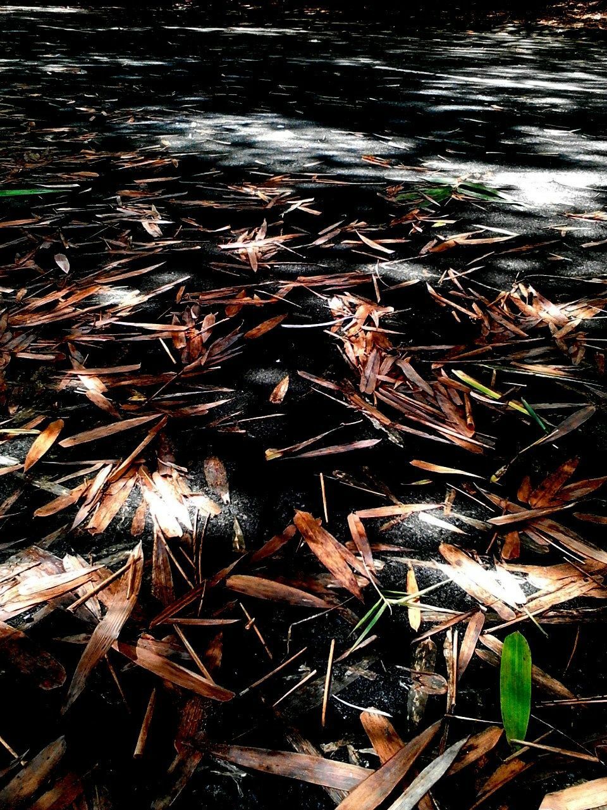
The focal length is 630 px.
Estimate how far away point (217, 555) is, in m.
0.446
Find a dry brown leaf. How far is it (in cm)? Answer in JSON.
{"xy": [109, 624], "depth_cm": 40.0}
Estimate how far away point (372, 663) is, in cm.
38.8
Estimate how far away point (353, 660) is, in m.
0.389
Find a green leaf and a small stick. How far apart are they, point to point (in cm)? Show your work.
Green leaf: at (516, 686), depth ≈ 37.2 cm
Small stick: at (327, 683), depth ≈ 37.8 cm
Difference across the image ≈ 11.2 cm
Depth difference = 37.8 - 37.2 = 0.6 cm
Total distance = sqrt(difference across the image^2 + depth difference^2) = sqrt(11.2^2 + 0.6^2) = 11.2 cm
